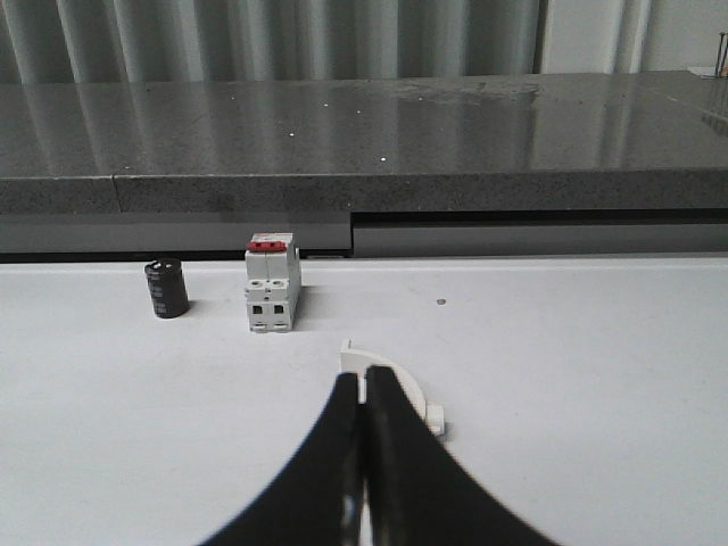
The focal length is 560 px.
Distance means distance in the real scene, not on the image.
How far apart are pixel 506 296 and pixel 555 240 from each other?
0.112m

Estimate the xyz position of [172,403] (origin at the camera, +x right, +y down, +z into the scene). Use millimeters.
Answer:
(-133, 101, 397)

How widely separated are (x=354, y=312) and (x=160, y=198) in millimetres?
225

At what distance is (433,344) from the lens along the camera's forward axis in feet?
1.482

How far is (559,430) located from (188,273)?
381mm

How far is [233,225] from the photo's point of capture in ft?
1.888

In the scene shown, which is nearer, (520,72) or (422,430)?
(422,430)

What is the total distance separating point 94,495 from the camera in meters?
0.327

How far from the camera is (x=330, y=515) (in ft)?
0.218

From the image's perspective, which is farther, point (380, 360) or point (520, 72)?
point (520, 72)

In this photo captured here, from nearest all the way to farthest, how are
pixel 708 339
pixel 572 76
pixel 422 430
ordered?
pixel 422 430
pixel 708 339
pixel 572 76

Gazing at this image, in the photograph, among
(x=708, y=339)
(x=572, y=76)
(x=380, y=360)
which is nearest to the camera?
(x=380, y=360)

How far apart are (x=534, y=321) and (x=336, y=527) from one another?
0.438m

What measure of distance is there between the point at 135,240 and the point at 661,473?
1.662 feet

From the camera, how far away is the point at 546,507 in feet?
1.017

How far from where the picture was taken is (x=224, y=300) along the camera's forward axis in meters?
0.522

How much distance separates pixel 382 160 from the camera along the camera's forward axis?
575 mm

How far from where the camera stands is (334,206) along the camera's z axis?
553mm

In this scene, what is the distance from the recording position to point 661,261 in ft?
1.859

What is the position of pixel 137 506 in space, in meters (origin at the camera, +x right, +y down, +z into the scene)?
(-0.126, 0.139, 0.319)

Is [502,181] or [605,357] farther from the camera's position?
[502,181]

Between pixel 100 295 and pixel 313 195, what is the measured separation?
22.4 cm

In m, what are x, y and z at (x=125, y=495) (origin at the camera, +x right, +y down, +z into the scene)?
(-0.136, 0.136, 0.327)
